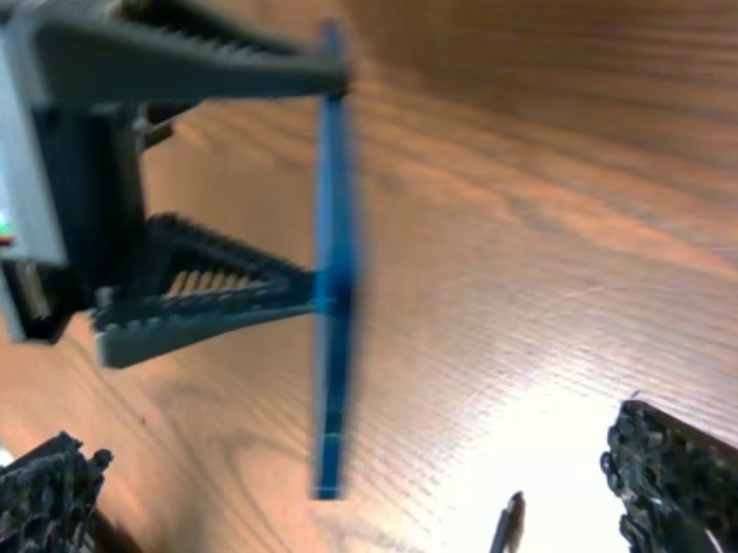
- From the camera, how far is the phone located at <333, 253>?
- Depth: 10.2 cm.
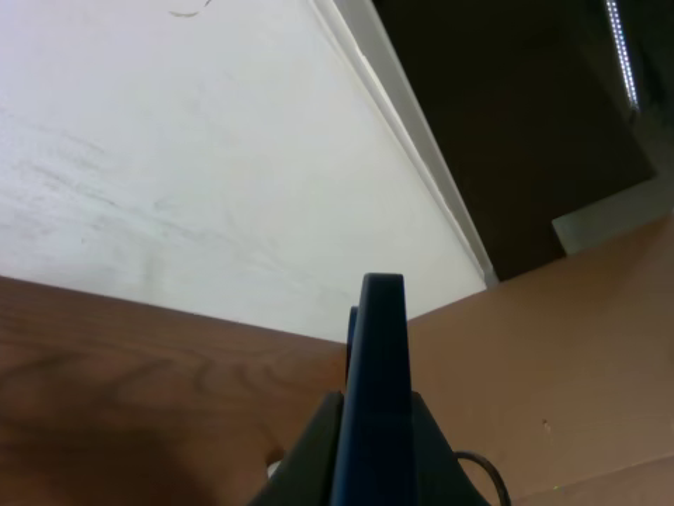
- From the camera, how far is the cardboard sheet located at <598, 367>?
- Depth: 84.8 cm.
